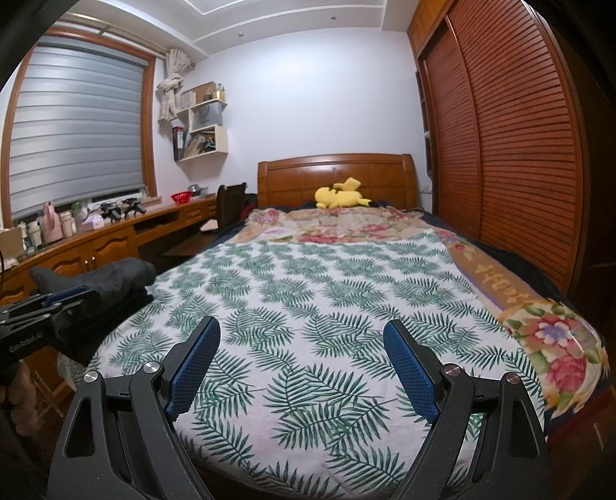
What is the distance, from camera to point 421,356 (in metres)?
0.086

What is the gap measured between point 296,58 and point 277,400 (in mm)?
2675

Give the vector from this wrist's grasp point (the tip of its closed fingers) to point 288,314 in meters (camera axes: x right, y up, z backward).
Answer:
(-0.033, -0.111, -0.469)

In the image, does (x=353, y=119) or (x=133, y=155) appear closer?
(x=133, y=155)

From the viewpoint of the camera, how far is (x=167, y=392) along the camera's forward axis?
0.065m

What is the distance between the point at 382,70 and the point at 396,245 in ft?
6.235

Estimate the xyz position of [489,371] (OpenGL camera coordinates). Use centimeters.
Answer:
(31.4, -19.3, -26.8)

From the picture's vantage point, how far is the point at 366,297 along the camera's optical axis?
0.632m

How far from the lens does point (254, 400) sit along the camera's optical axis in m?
0.320

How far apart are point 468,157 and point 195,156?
2.291 metres

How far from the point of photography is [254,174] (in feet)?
7.330

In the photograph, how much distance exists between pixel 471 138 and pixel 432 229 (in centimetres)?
57.4

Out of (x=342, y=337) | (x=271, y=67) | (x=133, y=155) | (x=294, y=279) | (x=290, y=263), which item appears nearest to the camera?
(x=342, y=337)

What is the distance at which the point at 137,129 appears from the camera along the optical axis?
1.544m

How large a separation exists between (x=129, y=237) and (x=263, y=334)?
122.6cm

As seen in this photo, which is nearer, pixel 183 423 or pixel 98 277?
pixel 183 423

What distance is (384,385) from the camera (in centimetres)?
31.6

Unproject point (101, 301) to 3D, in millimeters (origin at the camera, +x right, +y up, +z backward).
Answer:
(-503, -113, -432)

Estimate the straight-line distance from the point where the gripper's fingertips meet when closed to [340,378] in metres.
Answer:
0.290

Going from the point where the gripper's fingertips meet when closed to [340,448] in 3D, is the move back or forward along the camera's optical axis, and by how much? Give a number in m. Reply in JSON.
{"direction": "forward", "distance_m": 0.099}

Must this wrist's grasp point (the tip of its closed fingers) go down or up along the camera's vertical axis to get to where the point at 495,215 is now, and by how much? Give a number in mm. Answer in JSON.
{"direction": "up", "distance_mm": 226}

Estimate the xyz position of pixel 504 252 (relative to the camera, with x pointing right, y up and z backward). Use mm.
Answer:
(756, 14, -644)

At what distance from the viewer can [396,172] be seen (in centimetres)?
190.3

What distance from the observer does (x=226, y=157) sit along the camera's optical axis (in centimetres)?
222.8

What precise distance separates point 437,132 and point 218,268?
1.735 metres

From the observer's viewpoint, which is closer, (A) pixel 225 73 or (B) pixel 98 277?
(B) pixel 98 277

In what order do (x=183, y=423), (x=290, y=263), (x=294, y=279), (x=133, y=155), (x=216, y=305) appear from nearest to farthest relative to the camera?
(x=183, y=423)
(x=216, y=305)
(x=294, y=279)
(x=290, y=263)
(x=133, y=155)
